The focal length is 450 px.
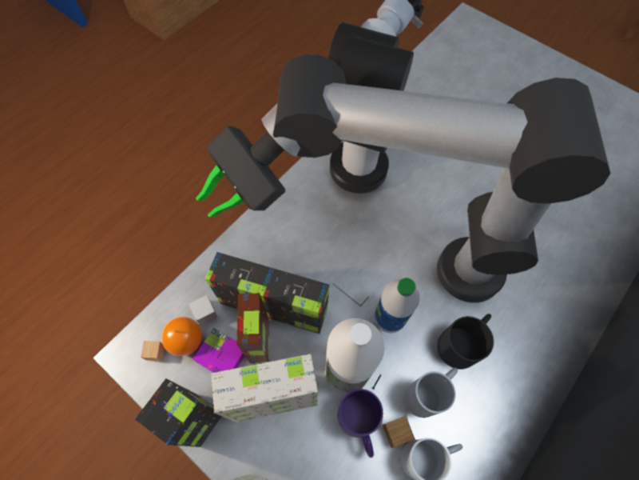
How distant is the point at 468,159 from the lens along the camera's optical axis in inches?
24.57

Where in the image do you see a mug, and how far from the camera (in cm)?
(466,342), 92.9 cm

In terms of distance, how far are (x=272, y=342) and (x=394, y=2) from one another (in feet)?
2.47

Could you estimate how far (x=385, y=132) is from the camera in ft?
2.13

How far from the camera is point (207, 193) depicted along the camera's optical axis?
2.643 ft

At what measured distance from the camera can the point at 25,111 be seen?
207.0 cm

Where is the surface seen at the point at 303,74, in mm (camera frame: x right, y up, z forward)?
(-24, 253, 693)

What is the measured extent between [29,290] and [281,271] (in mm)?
1347

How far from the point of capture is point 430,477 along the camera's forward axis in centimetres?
81.7

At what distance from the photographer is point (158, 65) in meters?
2.20

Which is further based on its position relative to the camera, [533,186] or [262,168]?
[262,168]

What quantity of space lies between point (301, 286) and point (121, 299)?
1.13 metres

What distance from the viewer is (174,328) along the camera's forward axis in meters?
0.87

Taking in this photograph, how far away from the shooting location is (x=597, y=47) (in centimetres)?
227.1

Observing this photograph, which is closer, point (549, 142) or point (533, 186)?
point (549, 142)

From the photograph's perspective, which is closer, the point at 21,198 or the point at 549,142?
the point at 549,142

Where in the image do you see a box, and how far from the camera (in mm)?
(273, 289), 819 mm

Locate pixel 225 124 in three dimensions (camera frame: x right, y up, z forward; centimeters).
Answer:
(-42.5, 52.2, 204.7)

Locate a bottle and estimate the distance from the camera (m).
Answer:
[396,305], 0.808 m

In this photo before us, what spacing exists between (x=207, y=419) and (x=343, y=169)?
2.009ft
